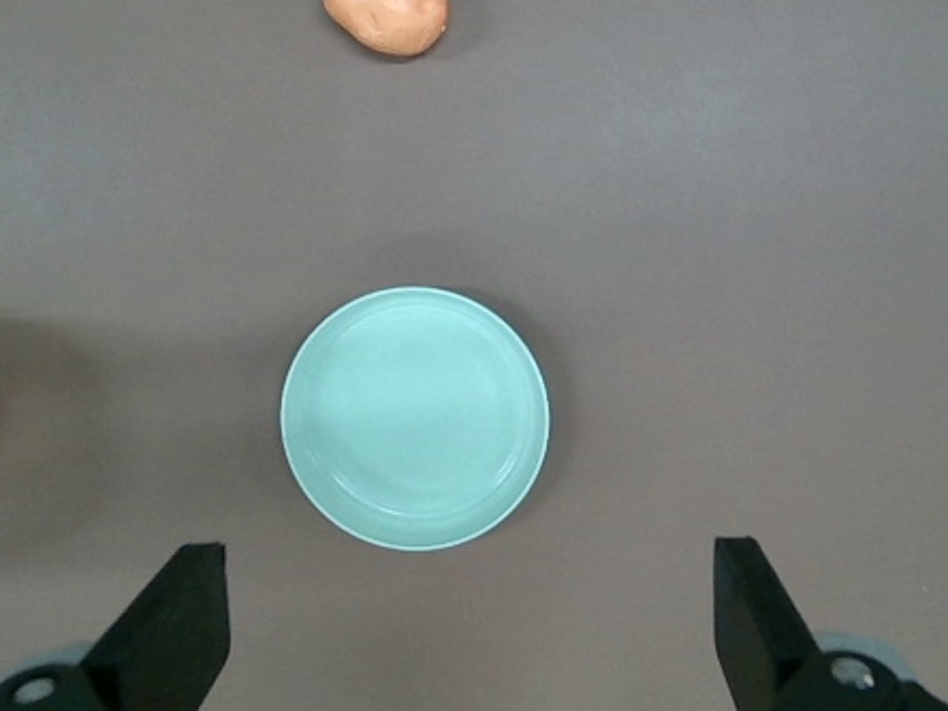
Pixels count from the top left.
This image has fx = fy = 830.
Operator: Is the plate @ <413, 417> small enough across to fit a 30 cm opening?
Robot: Yes.
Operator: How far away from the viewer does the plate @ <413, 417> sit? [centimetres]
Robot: 62.6 cm.
